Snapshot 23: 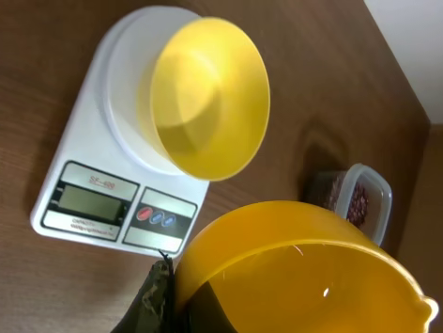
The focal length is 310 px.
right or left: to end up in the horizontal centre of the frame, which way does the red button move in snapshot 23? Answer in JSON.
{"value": "right"}
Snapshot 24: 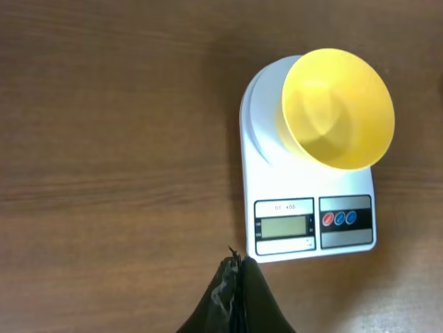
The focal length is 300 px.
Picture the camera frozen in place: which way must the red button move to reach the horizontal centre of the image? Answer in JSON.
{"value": "left"}
